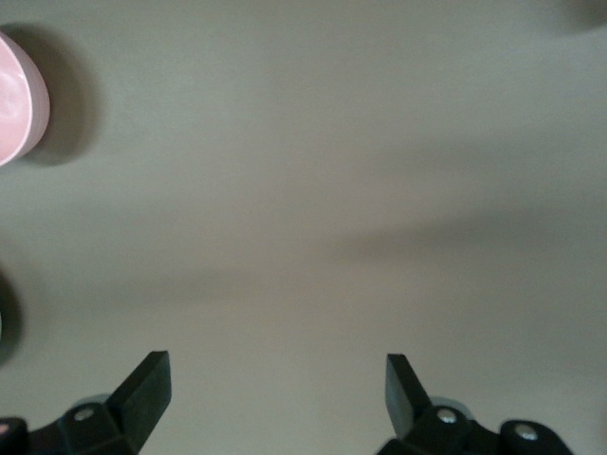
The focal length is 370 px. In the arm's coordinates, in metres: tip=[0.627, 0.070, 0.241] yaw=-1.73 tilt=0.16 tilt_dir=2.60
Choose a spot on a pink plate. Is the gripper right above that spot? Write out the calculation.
Pink plate: pixel (17, 82)
Going straight down, the gripper lands at: (306, 225)
Offset right in the picture ≈ -0.280 m
Offset up in the picture ≈ 0.150 m
Picture right, in the arm's axes = (cos(yaw), sin(yaw)) = (cos(-1.73), sin(-1.73)) = (-0.159, -0.987)
Picture up, in the arm's axes = (-sin(yaw), cos(yaw)) = (0.987, -0.159)
Move = offset right · picture right + offset up · picture up = -0.280 · (-0.159, -0.987) + 0.150 · (0.987, -0.159) = (0.193, 0.253) m
Goal = tip + move = (0.627, 0.070) + (0.193, 0.253) = (0.820, 0.323) m
Distance to move = √(0.193² + 0.253²) = 0.318 m
Lined up (within 0.02 m)? 0.318 ≥ 0.02, so no
